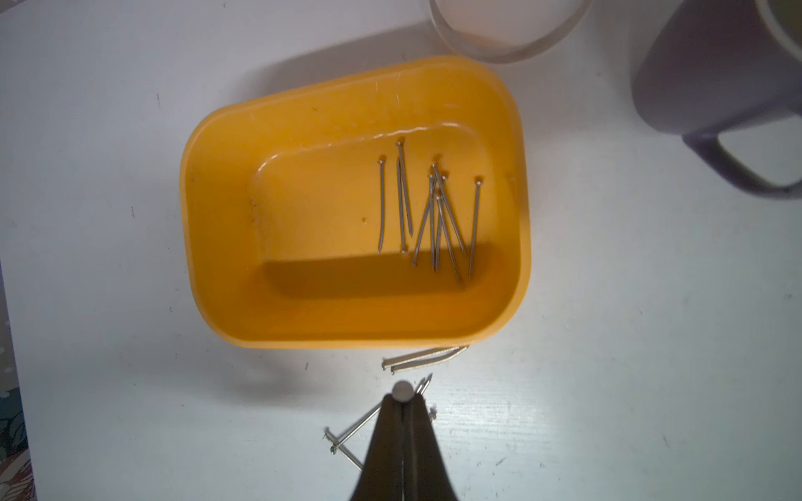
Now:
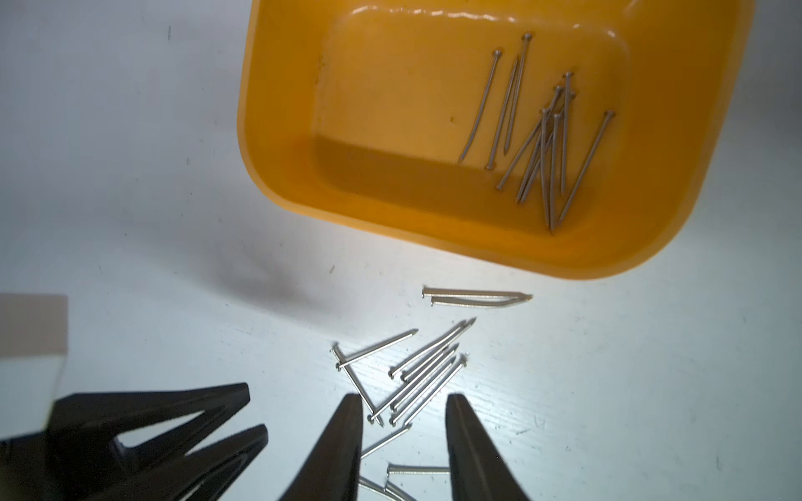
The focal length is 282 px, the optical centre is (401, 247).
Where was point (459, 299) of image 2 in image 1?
[413, 362]
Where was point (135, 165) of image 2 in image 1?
[132, 326]
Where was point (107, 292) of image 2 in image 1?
[133, 438]
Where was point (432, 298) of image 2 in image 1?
[392, 368]
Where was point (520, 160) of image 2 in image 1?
[424, 236]
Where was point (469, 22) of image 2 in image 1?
[354, 143]
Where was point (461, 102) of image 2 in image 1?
[366, 204]
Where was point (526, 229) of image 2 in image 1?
[447, 289]
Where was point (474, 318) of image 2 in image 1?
[430, 374]
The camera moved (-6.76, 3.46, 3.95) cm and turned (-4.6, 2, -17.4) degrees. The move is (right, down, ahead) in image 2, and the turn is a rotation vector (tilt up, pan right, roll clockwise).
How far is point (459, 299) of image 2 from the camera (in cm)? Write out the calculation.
Same point in image 1: (413, 362)
Lens distortion: small
With the camera's turn undone = (413, 362) rotated by (4.6, -2, 17.4) degrees = (372, 334)
Disparity in x = 372 - 459 = -87 px
Pixels from centre = 372 - 401 = -29 px
Depth = (focal length * move right - pixels from centre * move ahead) / disparity = (282 * (-6.76) - (-29) * 3.95) / (-87) = (-1906.32 - (-114.55)) / (-87) = -1791.77 / (-87) = 20.6 cm
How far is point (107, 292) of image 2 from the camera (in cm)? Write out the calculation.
Same point in image 1: (133, 438)
Lens distortion: small, but non-square pixels can throw off triangulation
Estimated depth: about 28.9 cm
